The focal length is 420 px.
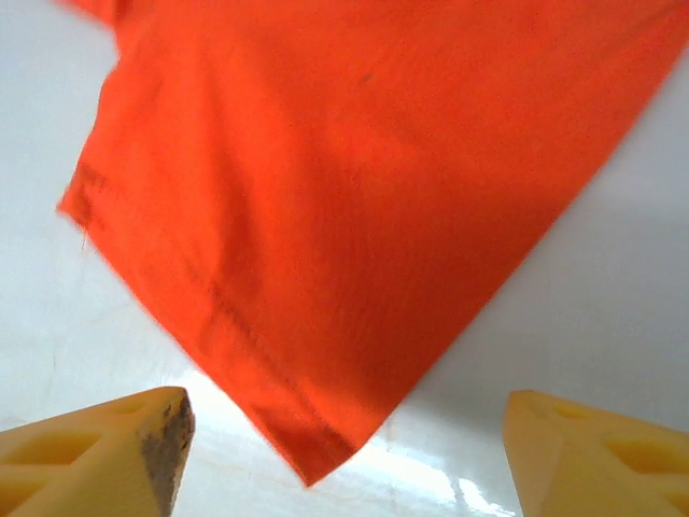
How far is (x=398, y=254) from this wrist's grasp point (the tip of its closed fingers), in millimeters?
62

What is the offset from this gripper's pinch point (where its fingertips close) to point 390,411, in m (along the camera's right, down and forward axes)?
(0.015, 0.018, 0.050)

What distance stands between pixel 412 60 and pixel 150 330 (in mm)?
144

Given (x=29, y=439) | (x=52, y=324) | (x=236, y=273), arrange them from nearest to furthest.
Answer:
(x=29, y=439) < (x=236, y=273) < (x=52, y=324)

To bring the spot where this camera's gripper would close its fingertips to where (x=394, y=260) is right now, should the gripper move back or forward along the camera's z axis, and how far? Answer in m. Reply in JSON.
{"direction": "forward", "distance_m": 0.049}

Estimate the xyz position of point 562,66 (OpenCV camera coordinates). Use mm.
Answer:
(70, -61, 134)

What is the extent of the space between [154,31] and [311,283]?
123mm

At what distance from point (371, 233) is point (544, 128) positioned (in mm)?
65

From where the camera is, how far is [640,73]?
0.421 ft

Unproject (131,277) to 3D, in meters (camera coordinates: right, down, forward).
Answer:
(-0.085, 0.008, 0.169)

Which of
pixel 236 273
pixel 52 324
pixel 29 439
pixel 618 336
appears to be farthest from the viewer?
pixel 52 324

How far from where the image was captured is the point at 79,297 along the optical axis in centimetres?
18.0

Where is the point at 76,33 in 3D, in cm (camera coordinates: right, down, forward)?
(-11.8, -10.0, 18.7)

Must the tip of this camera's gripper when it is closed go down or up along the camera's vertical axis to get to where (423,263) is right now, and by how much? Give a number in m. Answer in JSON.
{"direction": "up", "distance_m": 0.032}

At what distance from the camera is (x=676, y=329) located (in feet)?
0.41

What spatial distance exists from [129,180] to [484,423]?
160 millimetres

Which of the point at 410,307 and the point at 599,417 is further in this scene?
the point at 410,307

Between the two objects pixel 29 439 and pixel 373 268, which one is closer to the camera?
pixel 29 439

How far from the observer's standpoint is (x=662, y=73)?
0.13 metres

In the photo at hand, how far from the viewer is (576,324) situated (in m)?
0.13

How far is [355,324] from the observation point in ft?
0.48

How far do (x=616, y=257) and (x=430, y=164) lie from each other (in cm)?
6.5

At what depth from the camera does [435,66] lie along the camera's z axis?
0.14m

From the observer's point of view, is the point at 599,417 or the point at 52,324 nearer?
the point at 599,417

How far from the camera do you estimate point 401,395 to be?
14.3 cm

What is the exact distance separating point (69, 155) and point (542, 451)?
0.21m

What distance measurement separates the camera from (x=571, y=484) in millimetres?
69
